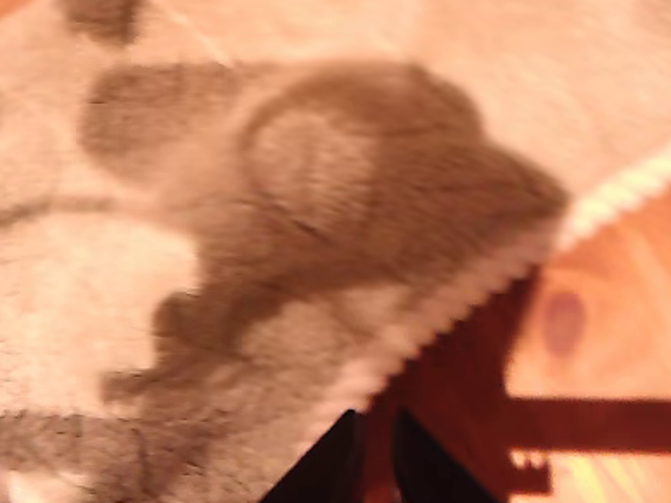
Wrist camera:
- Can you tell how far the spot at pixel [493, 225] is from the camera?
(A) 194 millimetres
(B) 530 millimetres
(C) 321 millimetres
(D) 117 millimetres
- (A) 194 millimetres
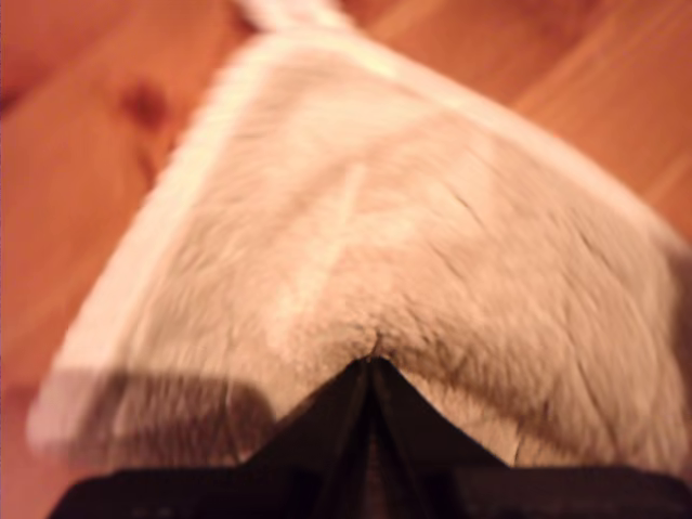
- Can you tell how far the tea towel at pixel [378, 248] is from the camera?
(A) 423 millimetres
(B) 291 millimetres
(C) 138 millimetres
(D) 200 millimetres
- (C) 138 millimetres
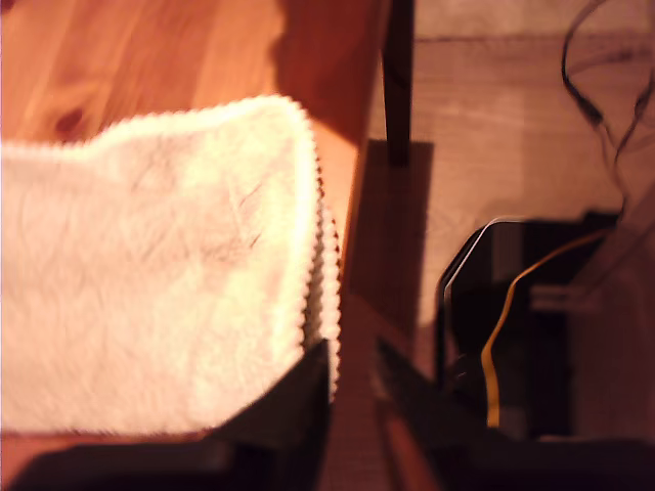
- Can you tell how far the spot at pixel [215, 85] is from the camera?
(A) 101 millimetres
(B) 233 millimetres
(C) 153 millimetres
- (B) 233 millimetres
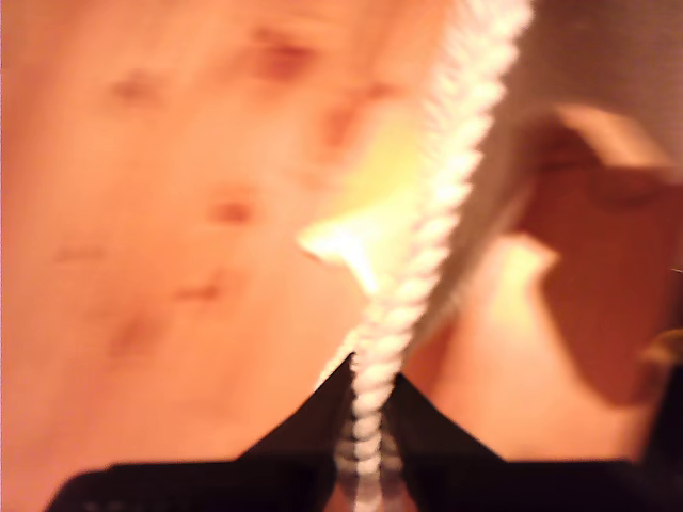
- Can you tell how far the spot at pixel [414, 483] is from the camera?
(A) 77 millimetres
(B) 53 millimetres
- (A) 77 millimetres
